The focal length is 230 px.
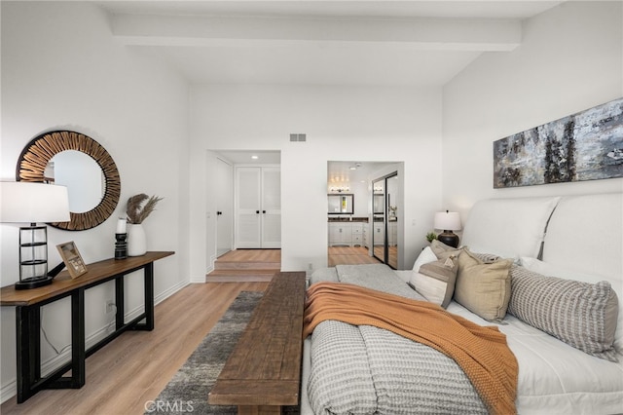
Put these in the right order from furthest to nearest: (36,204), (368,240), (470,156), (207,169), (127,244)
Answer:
(368,240) → (207,169) → (470,156) → (127,244) → (36,204)

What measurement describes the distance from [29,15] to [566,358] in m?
3.89

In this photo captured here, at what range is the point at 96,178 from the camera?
2098mm

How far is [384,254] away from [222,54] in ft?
14.4

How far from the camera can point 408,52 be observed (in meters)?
2.84

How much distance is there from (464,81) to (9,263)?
16.0ft

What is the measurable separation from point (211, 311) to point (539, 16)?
4522 millimetres

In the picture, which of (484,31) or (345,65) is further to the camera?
(345,65)

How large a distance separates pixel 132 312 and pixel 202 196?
70.6 inches

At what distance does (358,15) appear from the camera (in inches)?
89.5

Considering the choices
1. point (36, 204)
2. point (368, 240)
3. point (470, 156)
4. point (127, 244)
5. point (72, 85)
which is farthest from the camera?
point (368, 240)

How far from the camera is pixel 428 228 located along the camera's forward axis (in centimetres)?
380

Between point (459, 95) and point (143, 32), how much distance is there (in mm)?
3895

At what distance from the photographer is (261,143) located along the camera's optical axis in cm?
369

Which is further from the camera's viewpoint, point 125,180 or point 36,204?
point 125,180

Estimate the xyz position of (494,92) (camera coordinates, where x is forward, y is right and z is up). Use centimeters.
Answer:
(262, 209, 131)

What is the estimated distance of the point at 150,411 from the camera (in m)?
1.38

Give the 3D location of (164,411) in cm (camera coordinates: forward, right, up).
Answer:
(137, -88, -122)

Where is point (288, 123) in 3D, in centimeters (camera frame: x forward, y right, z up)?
(370, -37, 136)

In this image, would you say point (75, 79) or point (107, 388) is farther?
point (75, 79)

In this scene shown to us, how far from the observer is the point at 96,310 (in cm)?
209

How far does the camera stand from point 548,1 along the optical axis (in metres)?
2.02

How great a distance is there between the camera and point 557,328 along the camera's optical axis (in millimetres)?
1271
